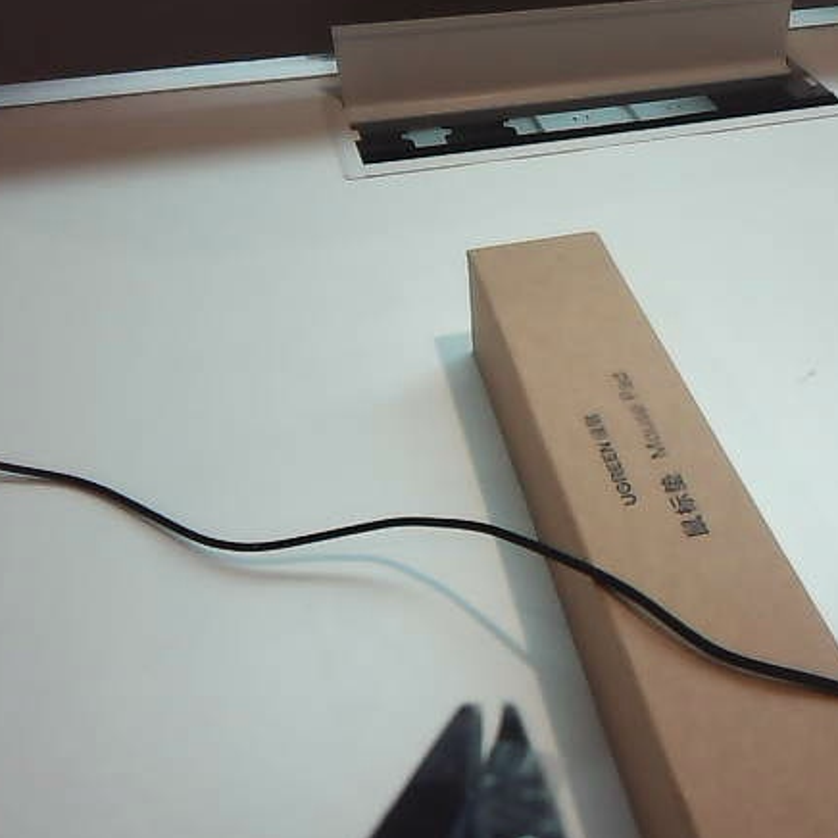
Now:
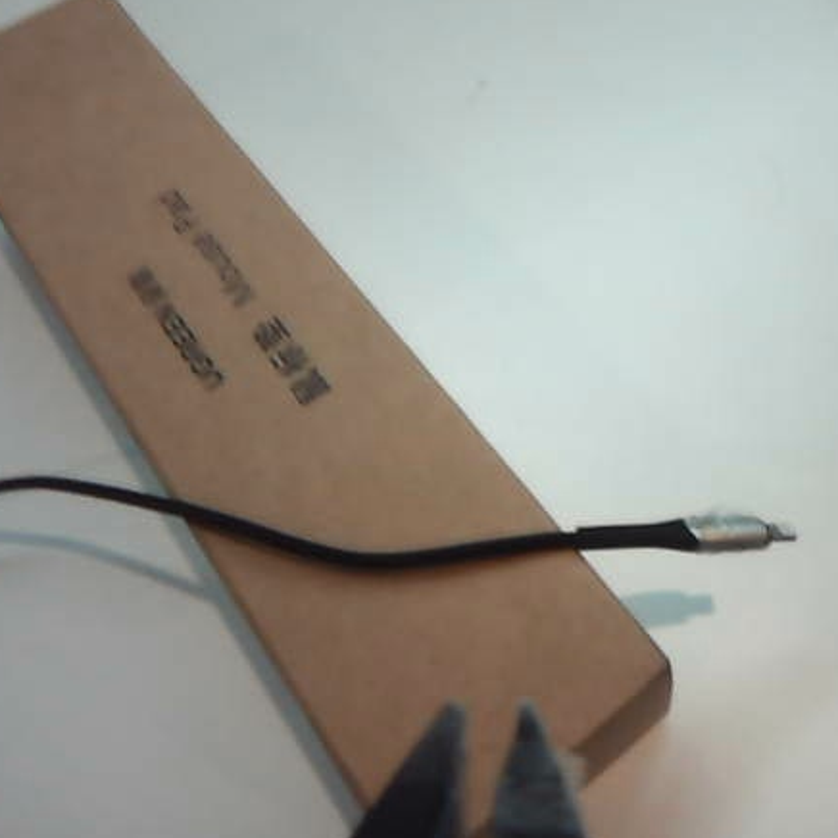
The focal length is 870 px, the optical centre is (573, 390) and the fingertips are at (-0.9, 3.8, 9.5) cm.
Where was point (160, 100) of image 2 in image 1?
[623, 314]
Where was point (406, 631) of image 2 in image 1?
[739, 715]
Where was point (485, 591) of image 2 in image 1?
[802, 709]
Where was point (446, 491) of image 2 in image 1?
[781, 629]
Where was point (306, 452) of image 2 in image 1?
[685, 568]
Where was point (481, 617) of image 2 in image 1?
[796, 727]
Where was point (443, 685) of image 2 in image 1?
[760, 763]
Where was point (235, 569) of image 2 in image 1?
[624, 627]
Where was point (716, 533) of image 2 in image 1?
out of view
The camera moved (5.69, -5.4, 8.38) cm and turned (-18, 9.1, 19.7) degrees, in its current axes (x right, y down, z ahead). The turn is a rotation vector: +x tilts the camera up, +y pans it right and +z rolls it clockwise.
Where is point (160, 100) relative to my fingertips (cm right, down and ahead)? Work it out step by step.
In image 1: (623, 314)
Lens distortion: small
With the camera's turn undone = (623, 314) rotated by (18, -9.1, -19.7) degrees = (403, 36)
Parallax in x = 403 − 160 = 243 px
Pixels from centre = 403 − 573 = -170 px
Depth = (focal length × move right − pixels from centre × move ahead) ÷ parallax = (870 × 5.69 − (-170) × 8.38) ÷ 243 = (4950.3 − (-1424.6)) ÷ 243 = 6374.9 ÷ 243 = 26.2 cm
Right of the camera = (x − centre x) × depth ÷ focal length = (160 − 573) × 26.2 ÷ 870 = -12.4 cm
Down from the camera = (y − centre y) × depth ÷ focal length = (100 − 390) × 26.2 ÷ 870 = -8.7 cm
From the fingertips = (right, down, depth) − fingertips = (-12.4, -8.7, 26.2) − (-0.9, 3.8, 9.5) = (-11.5, -12.5, 16.7) cm
Between the fingers? no
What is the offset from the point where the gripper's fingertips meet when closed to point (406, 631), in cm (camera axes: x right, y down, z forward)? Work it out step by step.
In image 1: (739, 715)
Lens distortion: small
With the camera's turn undone = (739, 715) rotated by (18, -9.1, -19.7) degrees = (642, 383)
Parallax in y = 383 − 631 = -248 px
Pixels from centre = 383 − 390 = -7 px
Depth = (focal length × move down − pixels from centre × move ahead) ÷ parallax = (870 × (-5.4) − (-7) × 8.38) ÷ (-248) = (-4698 − (-58.66)) ÷ (-248) = -4639.34 ÷ (-248) = 18.7 cm
Right of the camera = (x − centre x) × depth ÷ focal length = (406 − 573) × 18.7 ÷ 870 = -3.6 cm
Down from the camera = (y − centre y) × depth ÷ focal length = (631 − 390) × 18.7 ÷ 870 = 5.2 cm
From the fingertips = (right, down, depth) − fingertips = (-3.6, 5.2, 18.7) − (-0.9, 3.8, 9.5) = (-2.7, 1.4, 9.2) cm
Between the fingers? no
